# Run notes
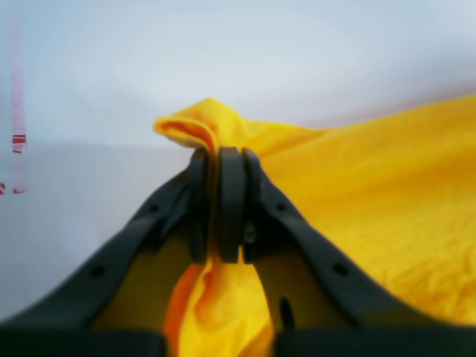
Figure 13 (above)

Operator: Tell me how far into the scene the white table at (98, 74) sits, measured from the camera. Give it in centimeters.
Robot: The camera sees the white table at (98, 74) at a depth of 20.6 centimetres.
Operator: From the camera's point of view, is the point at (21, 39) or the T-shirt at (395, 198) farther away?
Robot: Of the T-shirt at (395, 198) and the point at (21, 39), the one farther from the camera is the point at (21, 39).
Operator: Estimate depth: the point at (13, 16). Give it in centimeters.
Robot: In camera coordinates, the point at (13, 16) has a depth of 21.2 centimetres.
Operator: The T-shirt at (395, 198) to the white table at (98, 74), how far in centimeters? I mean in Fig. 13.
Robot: Between the T-shirt at (395, 198) and the white table at (98, 74), the distance is 22.8 centimetres.
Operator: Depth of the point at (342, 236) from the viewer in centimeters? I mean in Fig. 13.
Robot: The estimated depth of the point at (342, 236) from the camera is 15.9 centimetres.
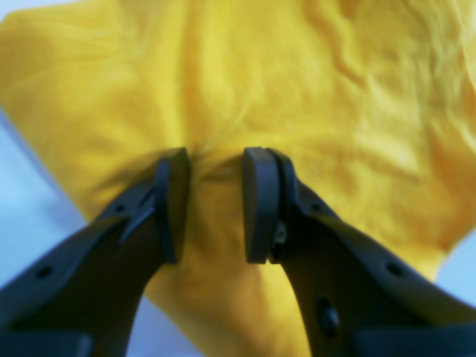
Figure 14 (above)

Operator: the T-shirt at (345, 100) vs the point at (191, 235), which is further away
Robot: Comparing the point at (191, 235) and the T-shirt at (345, 100), the more distant object is the T-shirt at (345, 100).
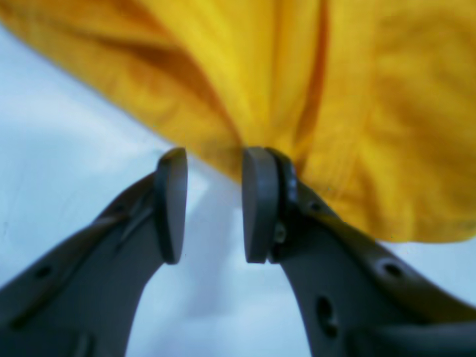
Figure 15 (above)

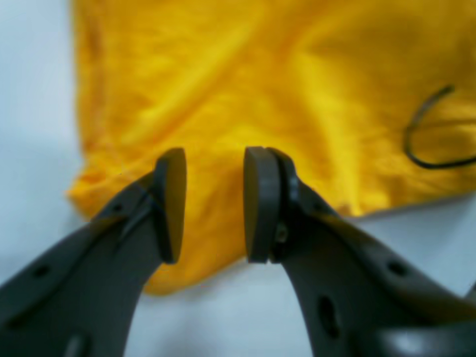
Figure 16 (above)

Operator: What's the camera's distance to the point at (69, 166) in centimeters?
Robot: The distance from the camera to the point at (69, 166) is 17.3 centimetres.
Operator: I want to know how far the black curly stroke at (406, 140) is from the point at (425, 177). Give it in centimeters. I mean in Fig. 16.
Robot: The real-world distance between the black curly stroke at (406, 140) and the point at (425, 177) is approximately 2.4 centimetres.
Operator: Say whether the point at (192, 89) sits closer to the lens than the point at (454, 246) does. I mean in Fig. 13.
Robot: No.
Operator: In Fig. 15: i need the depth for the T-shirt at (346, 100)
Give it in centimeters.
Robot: The T-shirt at (346, 100) appears at a camera distance of 14.3 centimetres.
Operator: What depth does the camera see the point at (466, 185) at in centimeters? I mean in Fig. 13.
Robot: The camera sees the point at (466, 185) at a depth of 16.9 centimetres.
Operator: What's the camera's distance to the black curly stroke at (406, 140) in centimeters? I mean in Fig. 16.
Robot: In camera coordinates, the black curly stroke at (406, 140) has a depth of 16.9 centimetres.
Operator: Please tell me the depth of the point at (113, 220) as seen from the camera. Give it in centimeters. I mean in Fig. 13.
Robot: The point at (113, 220) sits 18.8 centimetres from the camera.
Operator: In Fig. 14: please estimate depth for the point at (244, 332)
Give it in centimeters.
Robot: The distance from the camera to the point at (244, 332) is 11.1 centimetres.
